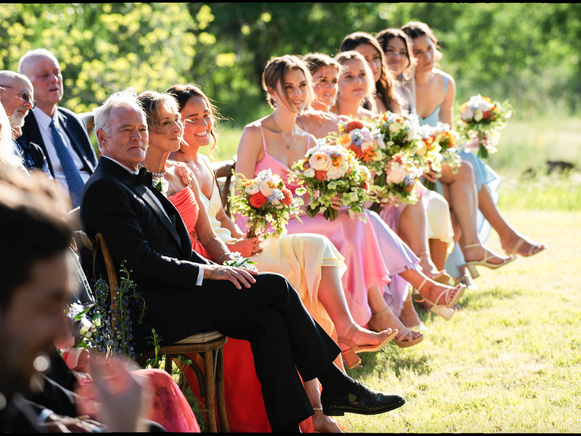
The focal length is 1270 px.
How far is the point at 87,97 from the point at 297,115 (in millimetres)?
14733

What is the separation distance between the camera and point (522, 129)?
35.0 m

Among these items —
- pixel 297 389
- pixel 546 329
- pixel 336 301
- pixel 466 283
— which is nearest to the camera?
pixel 297 389

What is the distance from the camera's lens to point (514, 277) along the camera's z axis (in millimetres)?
14042

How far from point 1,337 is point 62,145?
6558mm

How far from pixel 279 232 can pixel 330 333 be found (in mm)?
775

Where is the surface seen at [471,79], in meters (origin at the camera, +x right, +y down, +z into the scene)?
(10.87, -8.34, 76.38)

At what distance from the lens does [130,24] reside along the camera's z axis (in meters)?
26.6

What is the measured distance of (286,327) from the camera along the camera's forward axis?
6.63m

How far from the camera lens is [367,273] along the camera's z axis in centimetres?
962

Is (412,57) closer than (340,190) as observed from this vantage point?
No

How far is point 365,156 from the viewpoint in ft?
32.6

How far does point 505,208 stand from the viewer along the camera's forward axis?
23.0 m

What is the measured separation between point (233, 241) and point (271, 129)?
2152mm

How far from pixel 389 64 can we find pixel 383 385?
5561 millimetres

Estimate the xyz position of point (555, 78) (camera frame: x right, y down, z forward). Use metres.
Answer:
(14.58, -7.64, 69.74)

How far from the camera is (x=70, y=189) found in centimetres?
928

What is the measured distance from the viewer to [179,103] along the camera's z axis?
871cm

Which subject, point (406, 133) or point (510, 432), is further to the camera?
point (406, 133)

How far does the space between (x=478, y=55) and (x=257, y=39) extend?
25075mm

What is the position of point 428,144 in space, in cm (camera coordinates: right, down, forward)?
(119, -63, 1092)

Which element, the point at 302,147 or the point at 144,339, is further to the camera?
the point at 302,147

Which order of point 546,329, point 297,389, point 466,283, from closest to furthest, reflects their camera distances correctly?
1. point 297,389
2. point 546,329
3. point 466,283
